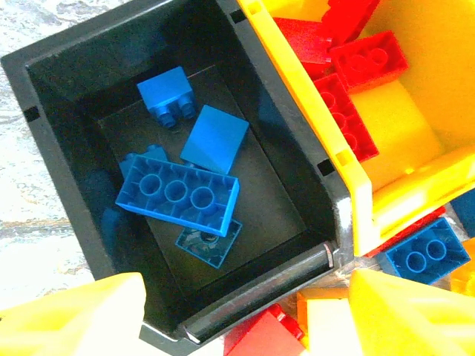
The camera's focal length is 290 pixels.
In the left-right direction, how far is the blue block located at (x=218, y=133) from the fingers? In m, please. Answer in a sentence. The left/right displacement of the blue block located at (x=218, y=133) relative to the tool tip is 0.017 meters left.
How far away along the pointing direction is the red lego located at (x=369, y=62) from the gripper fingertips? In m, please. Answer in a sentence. The gripper's remaining advance to be level with the red lego located at (x=369, y=62) is 0.152 meters.
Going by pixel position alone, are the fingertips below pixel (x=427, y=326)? No.
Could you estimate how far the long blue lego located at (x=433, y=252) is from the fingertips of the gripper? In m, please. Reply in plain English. Distance from the fingertips to the long blue lego located at (x=433, y=252): 0.163 meters.
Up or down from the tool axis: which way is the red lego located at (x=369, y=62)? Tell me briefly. The gripper should go up.
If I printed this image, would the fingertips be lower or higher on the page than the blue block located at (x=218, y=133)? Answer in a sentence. In the image, the fingertips appear lower than the blue block located at (x=218, y=133).
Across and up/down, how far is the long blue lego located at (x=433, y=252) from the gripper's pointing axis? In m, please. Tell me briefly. Shift 0.126 meters right and 0.056 meters down.
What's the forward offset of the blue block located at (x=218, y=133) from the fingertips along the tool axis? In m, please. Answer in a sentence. Looking down the gripper's axis, the fingertips are behind the blue block located at (x=218, y=133) by 0.109 meters.
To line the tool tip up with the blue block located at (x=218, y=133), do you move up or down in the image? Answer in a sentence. The gripper, to aim squarely at the blue block located at (x=218, y=133), must move in the image up.
